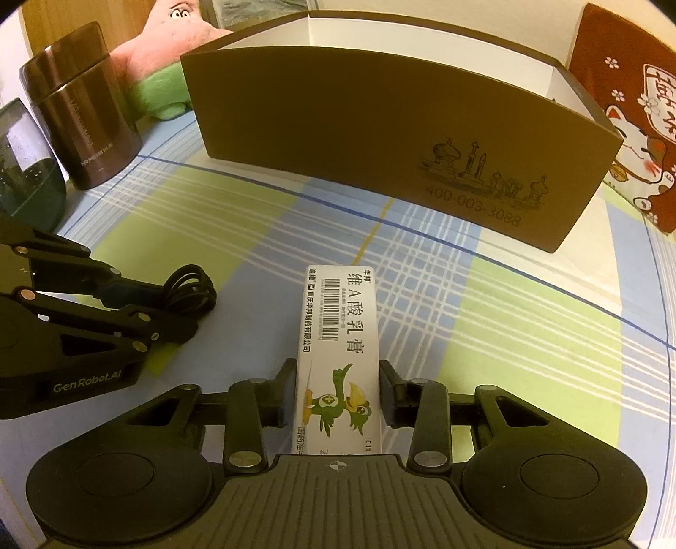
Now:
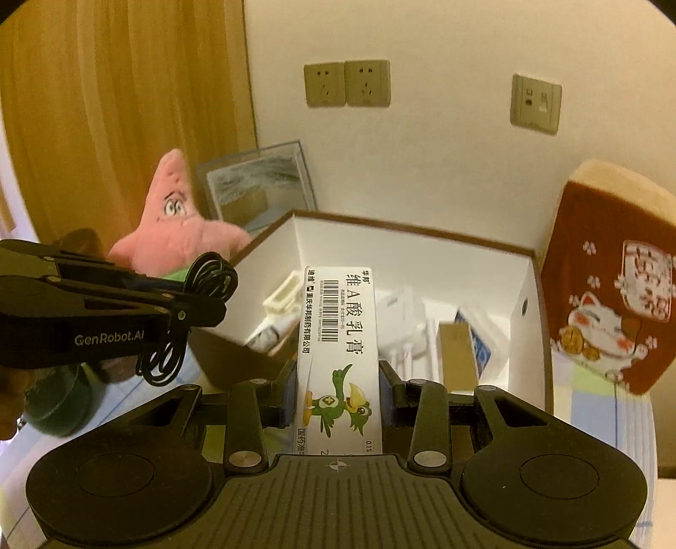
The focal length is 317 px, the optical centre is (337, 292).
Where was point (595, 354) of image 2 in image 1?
[623, 175]
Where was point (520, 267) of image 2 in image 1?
[546, 70]
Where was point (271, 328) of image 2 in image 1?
hidden
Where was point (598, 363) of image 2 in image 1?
[626, 185]
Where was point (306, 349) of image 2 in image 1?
moved
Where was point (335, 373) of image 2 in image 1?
moved
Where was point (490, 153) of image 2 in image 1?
out of view
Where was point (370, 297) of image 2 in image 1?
moved
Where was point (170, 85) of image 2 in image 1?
out of view
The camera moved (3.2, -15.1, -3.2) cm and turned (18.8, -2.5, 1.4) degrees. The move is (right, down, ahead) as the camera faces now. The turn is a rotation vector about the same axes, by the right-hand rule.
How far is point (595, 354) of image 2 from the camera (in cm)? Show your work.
Match in image 1: (623, 175)
Lens distortion: too large to triangulate
Depth ≈ 30.4 cm
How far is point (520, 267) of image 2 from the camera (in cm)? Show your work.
Match in image 1: (546, 70)
Lens distortion: too large to triangulate
Depth ≈ 35.4 cm
